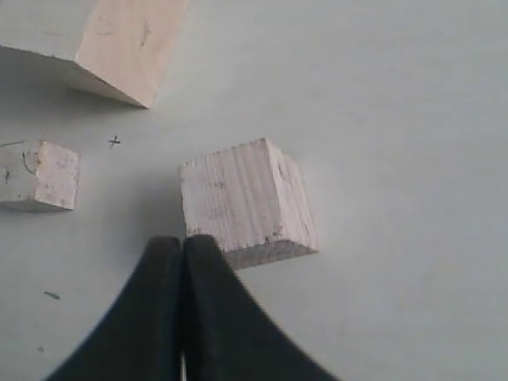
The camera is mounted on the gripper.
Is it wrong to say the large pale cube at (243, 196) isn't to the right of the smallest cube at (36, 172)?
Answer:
yes
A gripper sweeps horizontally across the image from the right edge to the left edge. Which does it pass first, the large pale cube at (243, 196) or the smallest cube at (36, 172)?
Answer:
the large pale cube
